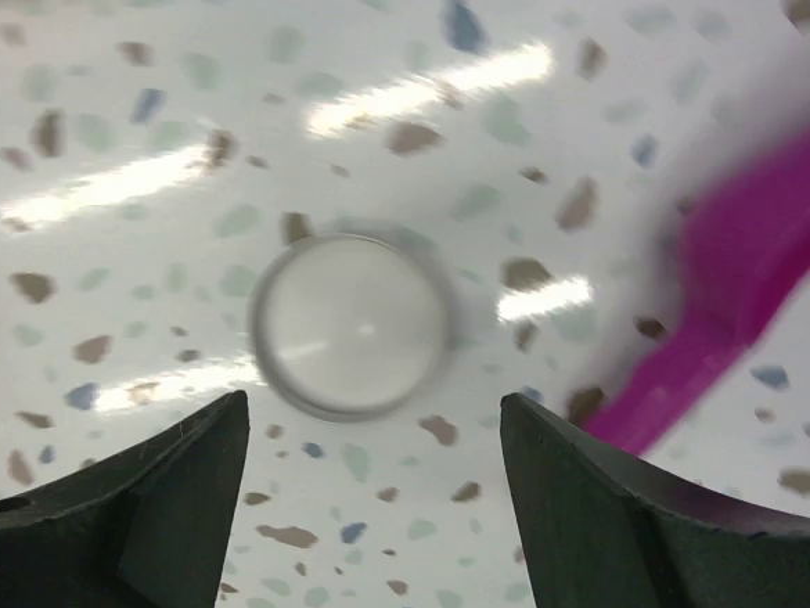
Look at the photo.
Q1. At what distance from the camera does the magenta plastic scoop @ [744, 245] appear?
a: 0.063m
b: 0.187m
c: 0.109m
d: 0.323m
A1. b

Q2. Please report the left/right offset of the magenta plastic scoop @ [744, 245] from the gripper.
a: 0.129m to the right
b: 0.129m to the left
A2. a

